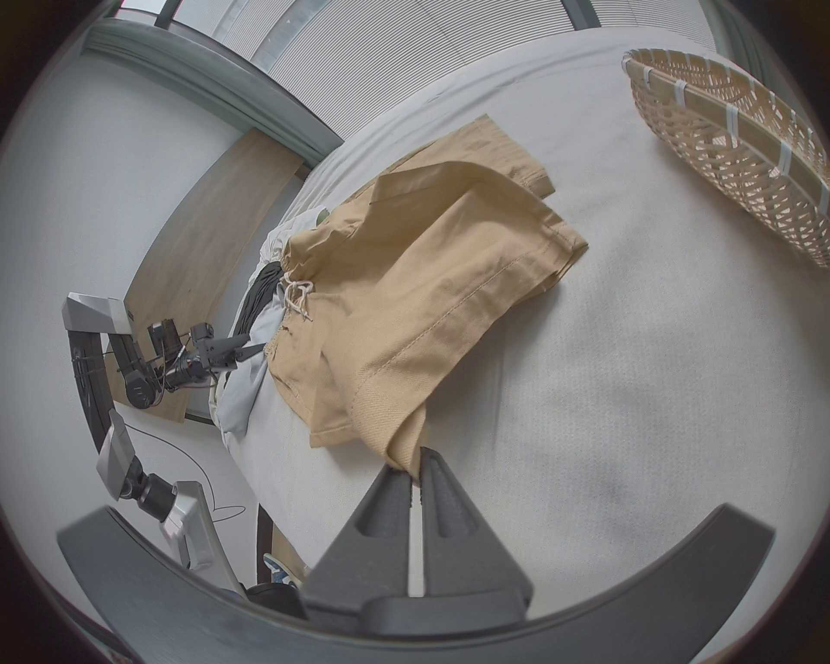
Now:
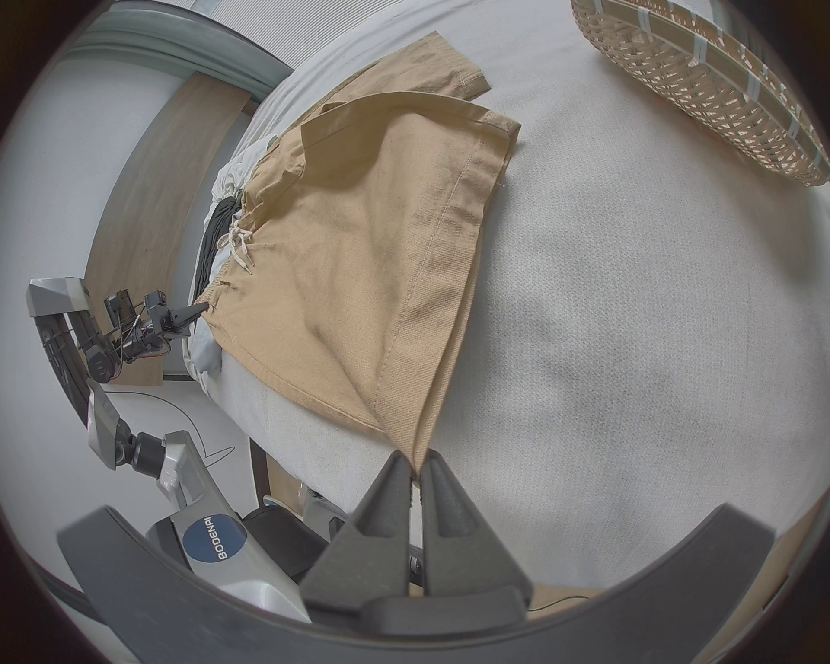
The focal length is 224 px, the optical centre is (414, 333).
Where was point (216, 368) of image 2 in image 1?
[242, 431]
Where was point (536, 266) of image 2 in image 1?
[613, 423]
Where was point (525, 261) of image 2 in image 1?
[603, 417]
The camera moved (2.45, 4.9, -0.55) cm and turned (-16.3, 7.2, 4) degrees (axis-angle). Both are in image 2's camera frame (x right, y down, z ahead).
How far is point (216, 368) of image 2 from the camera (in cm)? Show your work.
Match in image 1: (242, 431)
Lens distortion: too large to triangulate
Depth ≈ 36.6 cm
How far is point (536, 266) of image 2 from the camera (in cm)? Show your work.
Match in image 1: (613, 423)
Lens distortion: too large to triangulate
Depth ≈ 11.3 cm
